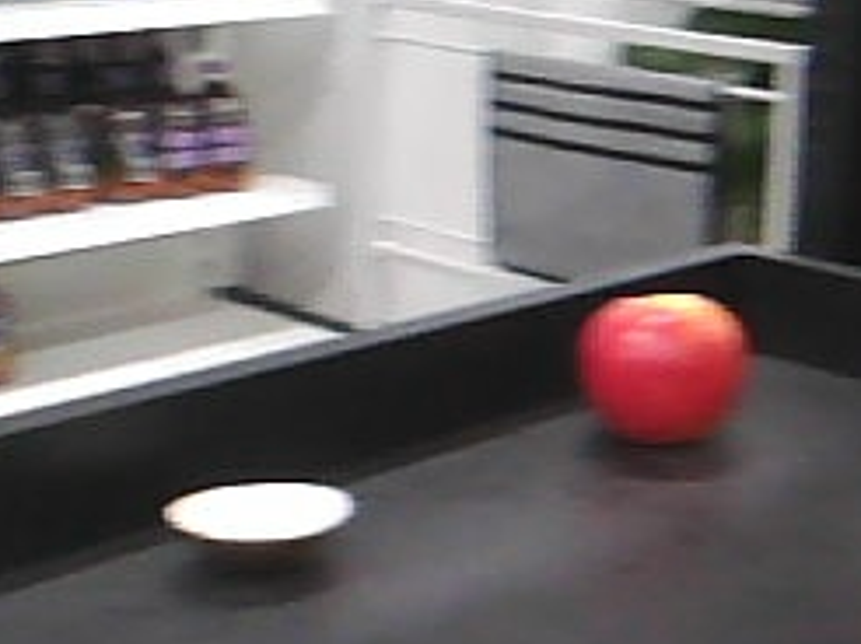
width (the deep-red apple @ x=659, y=355):
9.7 centimeters
